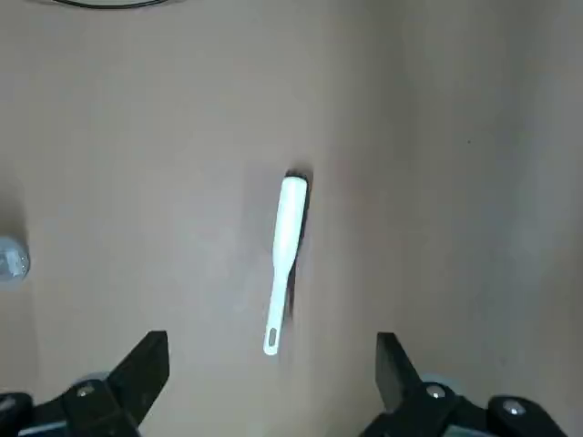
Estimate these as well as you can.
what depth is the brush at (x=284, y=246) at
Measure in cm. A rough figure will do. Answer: The distance between the lens and the brush at (x=284, y=246) is 56 centimeters.
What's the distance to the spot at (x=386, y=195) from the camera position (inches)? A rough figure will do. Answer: The spot at (x=386, y=195) has a depth from the camera of 23 inches.
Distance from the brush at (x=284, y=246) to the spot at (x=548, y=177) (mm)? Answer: The direct distance between the spot at (x=548, y=177) and the brush at (x=284, y=246) works out to 453 millimeters.
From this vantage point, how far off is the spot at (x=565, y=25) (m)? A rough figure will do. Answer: In this image, the depth of the spot at (x=565, y=25) is roughly 0.55 meters.
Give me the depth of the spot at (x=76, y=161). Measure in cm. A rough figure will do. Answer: The z-distance from the camera to the spot at (x=76, y=161) is 59 centimeters.
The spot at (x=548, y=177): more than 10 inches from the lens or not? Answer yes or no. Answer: yes
